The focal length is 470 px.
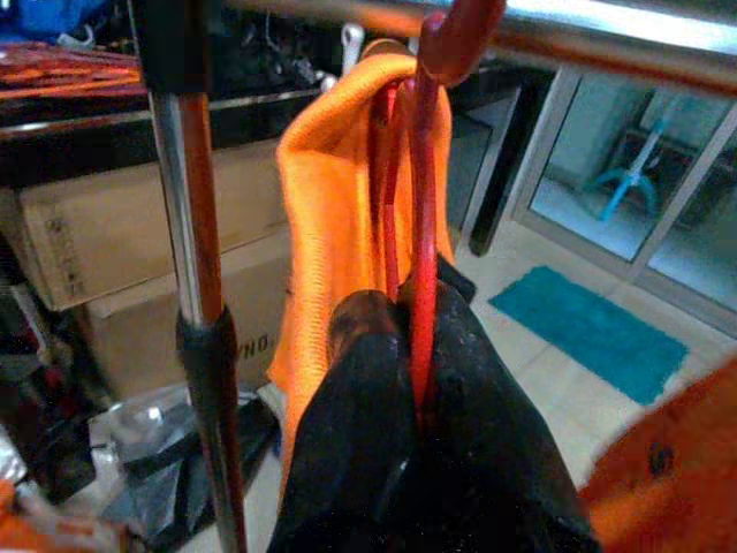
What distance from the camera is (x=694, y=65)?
10.7 cm

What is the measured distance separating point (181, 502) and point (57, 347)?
1.124 feet

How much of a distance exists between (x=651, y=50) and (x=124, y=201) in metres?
0.70

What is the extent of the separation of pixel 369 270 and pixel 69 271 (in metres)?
0.68

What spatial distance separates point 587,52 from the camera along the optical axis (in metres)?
0.11

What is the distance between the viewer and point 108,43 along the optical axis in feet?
2.39

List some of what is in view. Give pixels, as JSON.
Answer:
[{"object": "red wire hanger", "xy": [423, 230]}]

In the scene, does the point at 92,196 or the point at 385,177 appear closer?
the point at 385,177

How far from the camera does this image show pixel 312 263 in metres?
0.13

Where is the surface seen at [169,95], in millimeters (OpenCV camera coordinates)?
(-71, -64, 169)

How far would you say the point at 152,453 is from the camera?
82.4 centimetres

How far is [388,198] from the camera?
0.493 feet

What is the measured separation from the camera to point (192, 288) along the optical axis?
23.2 cm

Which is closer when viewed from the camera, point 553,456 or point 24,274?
point 553,456

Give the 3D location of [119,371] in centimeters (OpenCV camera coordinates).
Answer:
(-42.5, 17.5, 80.3)

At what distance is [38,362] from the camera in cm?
79.5

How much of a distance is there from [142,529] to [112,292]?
1.312 feet

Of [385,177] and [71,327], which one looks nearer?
[385,177]
